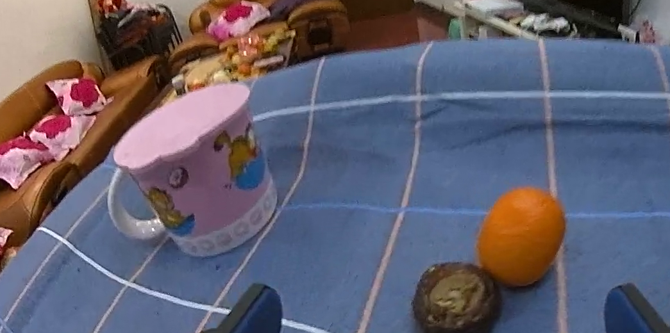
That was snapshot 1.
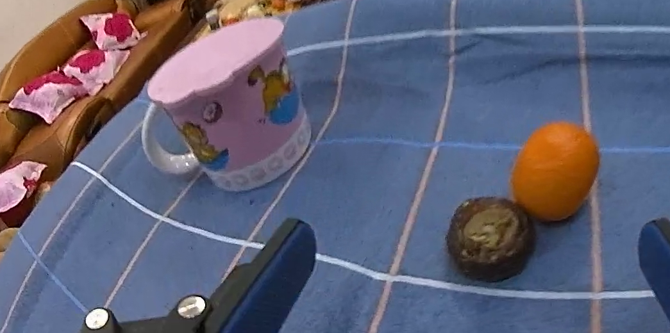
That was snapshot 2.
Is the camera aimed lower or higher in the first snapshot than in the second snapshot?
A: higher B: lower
A
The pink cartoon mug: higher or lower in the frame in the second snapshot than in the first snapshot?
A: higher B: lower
A
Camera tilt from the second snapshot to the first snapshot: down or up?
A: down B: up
B
